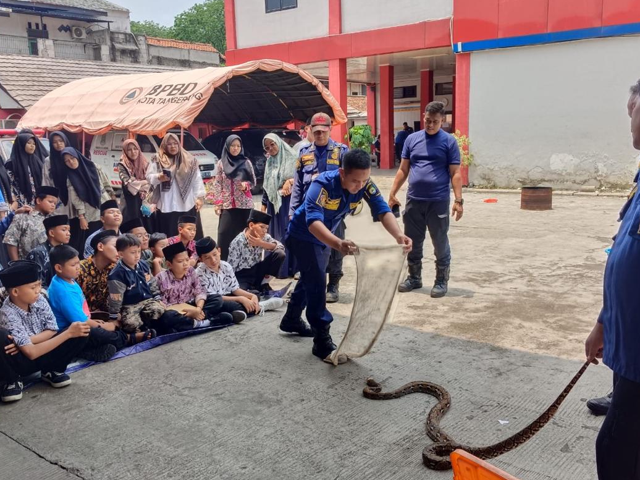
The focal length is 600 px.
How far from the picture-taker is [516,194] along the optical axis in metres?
13.7

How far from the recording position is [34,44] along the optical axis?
2586 centimetres

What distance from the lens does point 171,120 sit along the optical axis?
1019 centimetres

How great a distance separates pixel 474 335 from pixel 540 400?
118 centimetres

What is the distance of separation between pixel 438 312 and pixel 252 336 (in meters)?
1.69

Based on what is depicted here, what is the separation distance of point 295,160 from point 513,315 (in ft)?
11.1

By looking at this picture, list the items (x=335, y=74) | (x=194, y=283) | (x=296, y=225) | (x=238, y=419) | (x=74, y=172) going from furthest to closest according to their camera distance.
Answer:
(x=335, y=74) → (x=74, y=172) → (x=194, y=283) → (x=296, y=225) → (x=238, y=419)

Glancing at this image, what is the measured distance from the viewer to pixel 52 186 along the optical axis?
6643 millimetres

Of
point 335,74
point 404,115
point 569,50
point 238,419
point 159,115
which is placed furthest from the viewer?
point 404,115

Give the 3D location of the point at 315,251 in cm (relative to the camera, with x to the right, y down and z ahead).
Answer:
(-3, 8, 425)

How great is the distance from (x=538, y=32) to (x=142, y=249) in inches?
445

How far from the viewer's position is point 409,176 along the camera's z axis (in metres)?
5.98

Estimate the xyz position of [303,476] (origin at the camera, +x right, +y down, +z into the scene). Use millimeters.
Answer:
(-81, 1131, 2840)

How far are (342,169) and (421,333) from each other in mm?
1599

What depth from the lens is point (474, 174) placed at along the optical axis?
15.2 m

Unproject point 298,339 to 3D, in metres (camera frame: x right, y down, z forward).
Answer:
(-0.17, 0.80, 4.78)

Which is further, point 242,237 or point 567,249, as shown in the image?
point 567,249

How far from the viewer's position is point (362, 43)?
16893 millimetres

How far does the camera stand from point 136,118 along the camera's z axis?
1119cm

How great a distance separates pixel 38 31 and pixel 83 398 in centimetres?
2746

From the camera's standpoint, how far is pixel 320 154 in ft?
19.2

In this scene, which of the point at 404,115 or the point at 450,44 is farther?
the point at 404,115
